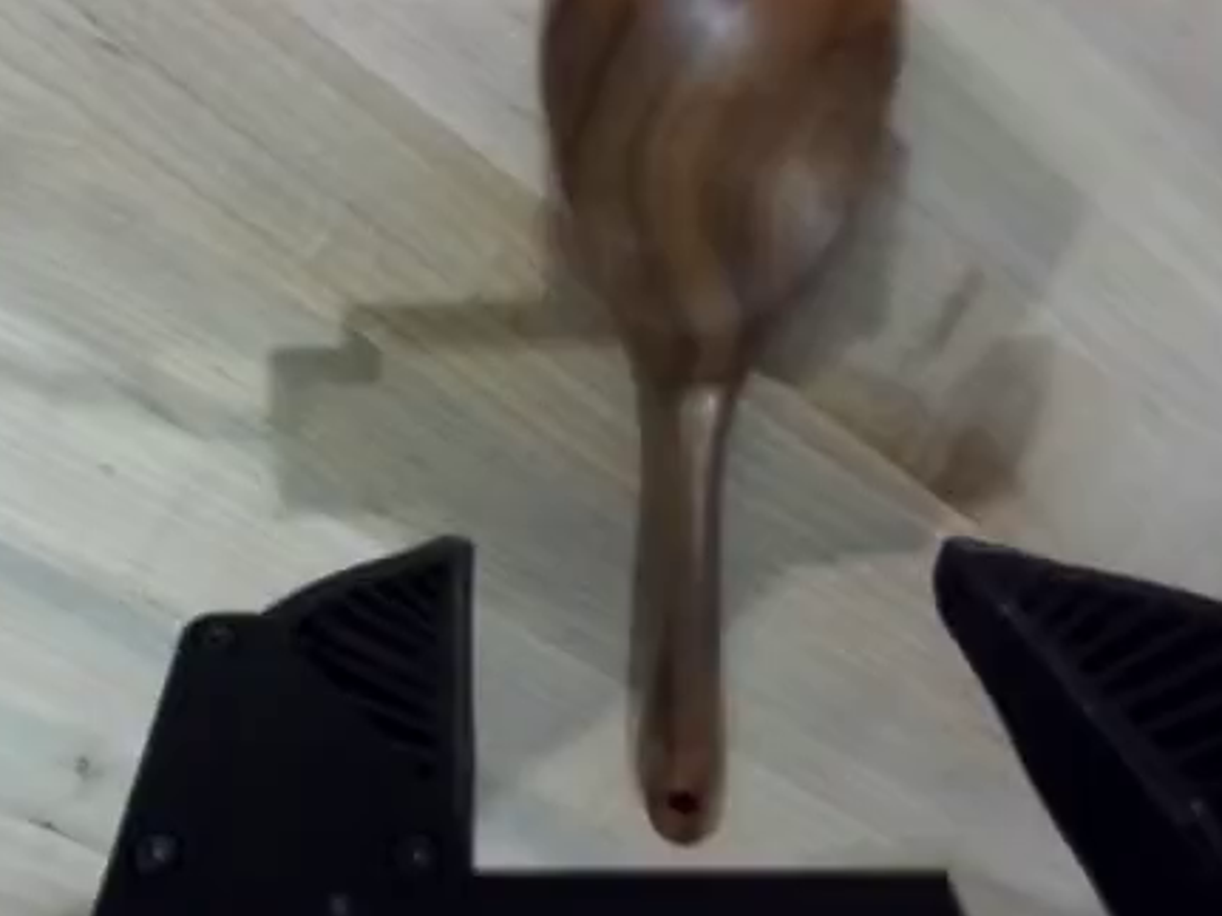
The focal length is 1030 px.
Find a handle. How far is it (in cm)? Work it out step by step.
Location: (681, 747)
Opposite edges: (633, 612), (718, 614)
Span in the image = sqrt((718 - 633)**2 + (614 - 612)**2) = 85 px
Physical span ~ 2.2 cm
Depth = focal length * physical span / span in the image = 1030 * 2.2 / 85 = 26.7 cm
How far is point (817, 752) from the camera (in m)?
0.302
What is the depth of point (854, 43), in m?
0.192
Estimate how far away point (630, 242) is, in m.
0.215
